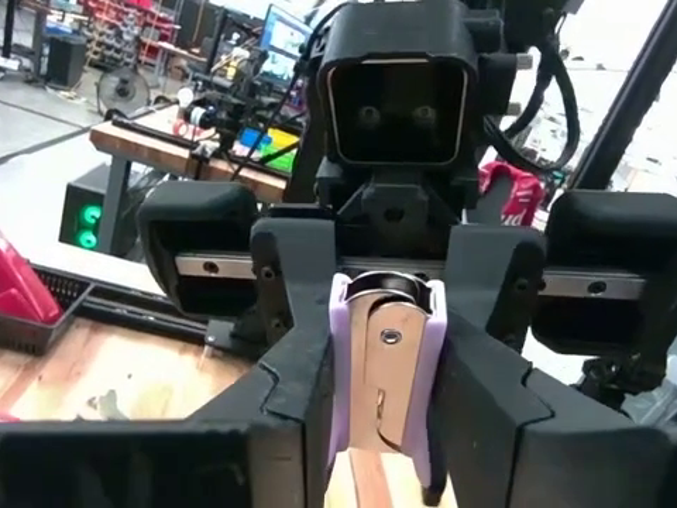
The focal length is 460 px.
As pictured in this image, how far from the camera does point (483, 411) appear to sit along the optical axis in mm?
71

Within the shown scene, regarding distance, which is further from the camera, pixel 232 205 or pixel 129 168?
pixel 129 168

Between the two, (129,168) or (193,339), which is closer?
(193,339)

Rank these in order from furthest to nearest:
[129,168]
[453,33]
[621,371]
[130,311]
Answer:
[129,168] > [621,371] > [130,311] > [453,33]

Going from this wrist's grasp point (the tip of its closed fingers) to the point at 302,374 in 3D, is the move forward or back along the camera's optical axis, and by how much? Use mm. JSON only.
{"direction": "back", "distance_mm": 38}

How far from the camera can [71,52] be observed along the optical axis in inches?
195.82

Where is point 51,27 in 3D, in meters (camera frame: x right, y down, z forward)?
(-3.135, -2.473, 4.947)

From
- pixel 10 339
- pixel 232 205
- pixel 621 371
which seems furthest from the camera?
pixel 621 371

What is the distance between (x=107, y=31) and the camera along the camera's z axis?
4950 mm

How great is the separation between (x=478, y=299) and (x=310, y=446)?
9.4cm

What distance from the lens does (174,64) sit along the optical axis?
193.26 inches

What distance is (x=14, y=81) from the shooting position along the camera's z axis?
5.003 meters

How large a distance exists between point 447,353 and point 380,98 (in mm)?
105

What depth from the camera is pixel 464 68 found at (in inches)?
5.86

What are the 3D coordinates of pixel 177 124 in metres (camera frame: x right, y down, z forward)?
(-0.694, -0.554, 1.958)

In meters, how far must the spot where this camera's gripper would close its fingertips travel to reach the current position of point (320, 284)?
0.047

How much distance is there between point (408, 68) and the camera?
0.496 feet

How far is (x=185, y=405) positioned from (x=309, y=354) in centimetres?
51.2

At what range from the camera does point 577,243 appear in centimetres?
16.0

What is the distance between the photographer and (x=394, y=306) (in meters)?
0.088

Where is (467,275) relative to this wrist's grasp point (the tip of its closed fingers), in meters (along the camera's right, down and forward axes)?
(0.031, -0.013, 0.038)

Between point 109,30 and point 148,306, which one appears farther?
point 109,30

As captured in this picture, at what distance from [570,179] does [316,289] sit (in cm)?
57.1

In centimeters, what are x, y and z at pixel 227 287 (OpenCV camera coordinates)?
(-4.9, 1.5, 20.2)

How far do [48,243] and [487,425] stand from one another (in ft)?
2.703

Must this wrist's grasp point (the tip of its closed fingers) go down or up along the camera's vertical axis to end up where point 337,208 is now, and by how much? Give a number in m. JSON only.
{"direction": "up", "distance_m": 0.039}

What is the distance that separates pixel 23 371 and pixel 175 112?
1918 millimetres
